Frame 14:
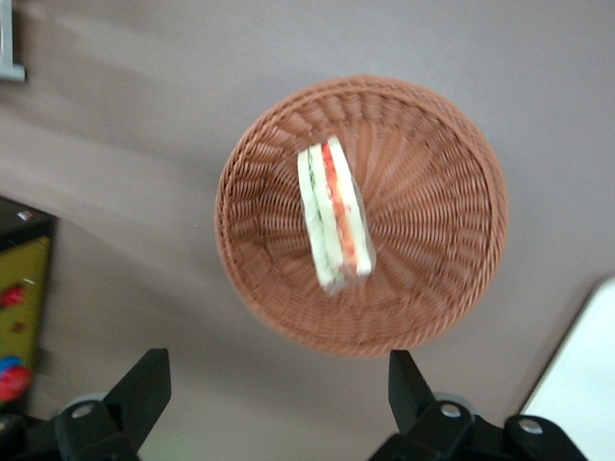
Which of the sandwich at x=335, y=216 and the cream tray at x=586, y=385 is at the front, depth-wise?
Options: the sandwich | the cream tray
the sandwich
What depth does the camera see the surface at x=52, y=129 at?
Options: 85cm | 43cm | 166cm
43cm
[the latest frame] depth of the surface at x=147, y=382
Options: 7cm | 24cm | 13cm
13cm
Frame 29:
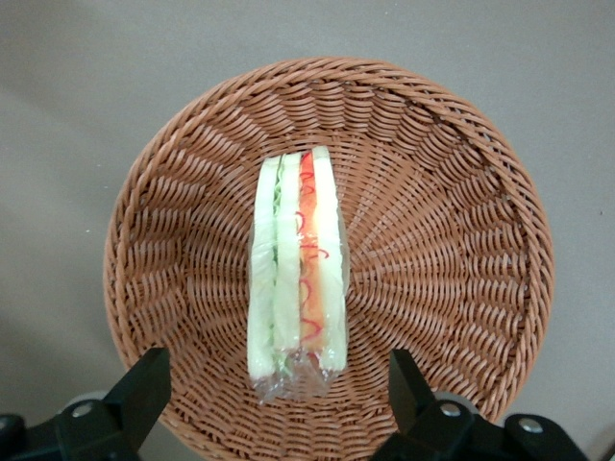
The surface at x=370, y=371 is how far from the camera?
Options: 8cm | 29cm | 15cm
29cm
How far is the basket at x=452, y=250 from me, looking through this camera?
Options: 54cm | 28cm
28cm
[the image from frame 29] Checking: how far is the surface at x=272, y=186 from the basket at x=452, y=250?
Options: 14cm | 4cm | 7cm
14cm
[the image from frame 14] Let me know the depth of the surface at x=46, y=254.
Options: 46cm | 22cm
46cm
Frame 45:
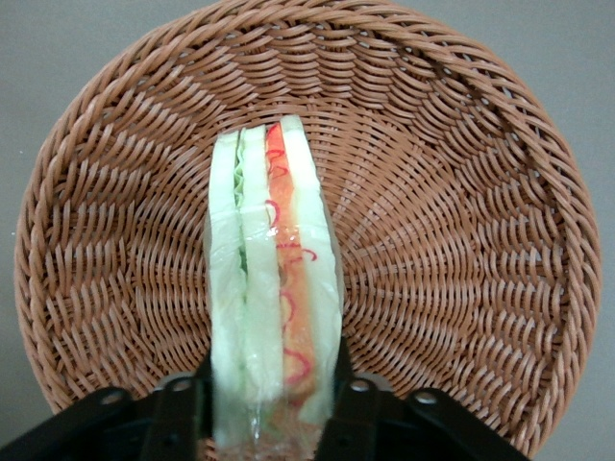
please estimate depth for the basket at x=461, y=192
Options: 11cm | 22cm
22cm
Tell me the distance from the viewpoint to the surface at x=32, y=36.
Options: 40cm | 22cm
22cm
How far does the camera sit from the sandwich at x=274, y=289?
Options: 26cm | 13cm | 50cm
13cm
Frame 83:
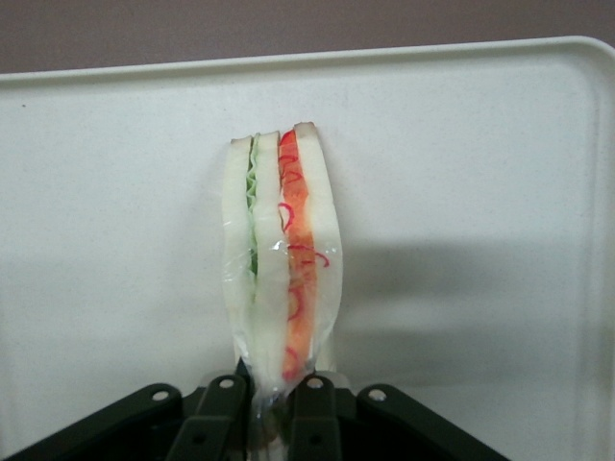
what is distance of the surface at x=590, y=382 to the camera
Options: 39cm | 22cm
22cm
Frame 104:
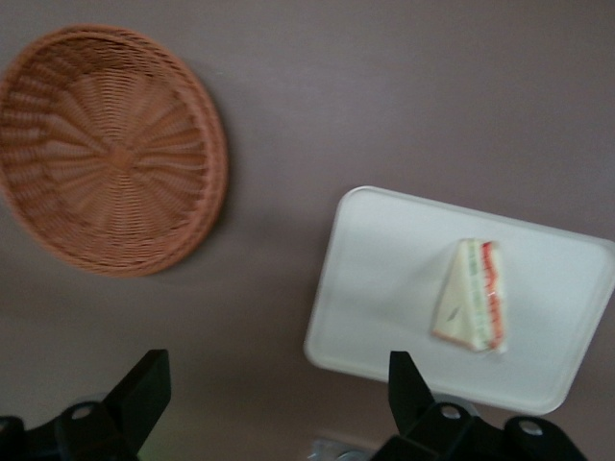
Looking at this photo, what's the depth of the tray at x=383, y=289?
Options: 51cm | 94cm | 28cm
51cm
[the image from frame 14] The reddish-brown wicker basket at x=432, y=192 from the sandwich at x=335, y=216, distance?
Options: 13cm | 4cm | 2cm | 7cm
13cm
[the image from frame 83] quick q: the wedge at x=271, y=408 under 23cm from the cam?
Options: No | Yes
Yes
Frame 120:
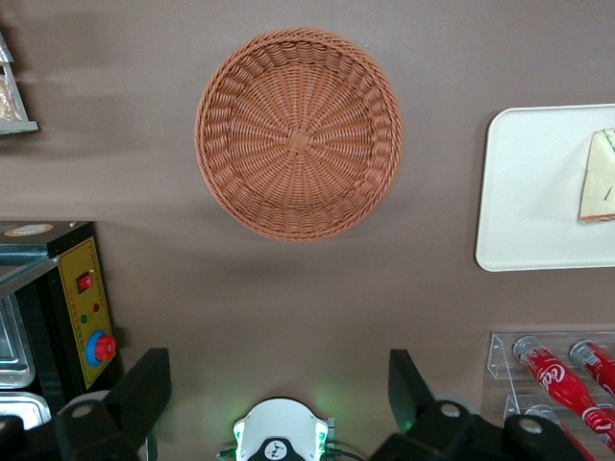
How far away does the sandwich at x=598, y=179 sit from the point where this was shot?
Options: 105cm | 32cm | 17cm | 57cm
57cm
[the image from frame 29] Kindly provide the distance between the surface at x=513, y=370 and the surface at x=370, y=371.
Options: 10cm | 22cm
10cm
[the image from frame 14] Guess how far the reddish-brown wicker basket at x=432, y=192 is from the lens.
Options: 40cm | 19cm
40cm
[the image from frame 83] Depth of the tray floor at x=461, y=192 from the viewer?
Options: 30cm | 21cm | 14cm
21cm
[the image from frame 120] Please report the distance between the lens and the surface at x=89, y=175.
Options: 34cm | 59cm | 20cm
59cm
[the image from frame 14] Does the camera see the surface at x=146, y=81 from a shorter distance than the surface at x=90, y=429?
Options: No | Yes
No
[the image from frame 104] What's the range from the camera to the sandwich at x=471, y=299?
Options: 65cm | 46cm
46cm
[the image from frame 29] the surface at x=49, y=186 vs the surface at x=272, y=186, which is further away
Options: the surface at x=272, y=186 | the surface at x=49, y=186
the surface at x=49, y=186
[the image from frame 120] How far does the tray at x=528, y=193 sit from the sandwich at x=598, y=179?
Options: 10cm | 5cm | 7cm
10cm
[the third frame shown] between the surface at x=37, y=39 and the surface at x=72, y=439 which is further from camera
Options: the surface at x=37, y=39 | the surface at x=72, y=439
the surface at x=37, y=39
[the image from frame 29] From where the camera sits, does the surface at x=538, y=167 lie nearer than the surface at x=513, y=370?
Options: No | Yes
No
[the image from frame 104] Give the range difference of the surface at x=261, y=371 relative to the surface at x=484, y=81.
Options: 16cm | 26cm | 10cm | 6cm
10cm
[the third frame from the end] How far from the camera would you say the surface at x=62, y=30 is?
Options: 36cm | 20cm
20cm
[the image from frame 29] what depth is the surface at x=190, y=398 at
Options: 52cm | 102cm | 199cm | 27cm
27cm
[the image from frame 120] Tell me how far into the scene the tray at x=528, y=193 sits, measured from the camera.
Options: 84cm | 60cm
60cm
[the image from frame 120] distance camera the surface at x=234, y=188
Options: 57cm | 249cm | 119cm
57cm
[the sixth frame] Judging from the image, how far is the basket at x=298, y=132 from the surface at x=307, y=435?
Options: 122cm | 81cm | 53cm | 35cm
53cm
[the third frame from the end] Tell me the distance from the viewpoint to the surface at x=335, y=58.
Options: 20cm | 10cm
20cm
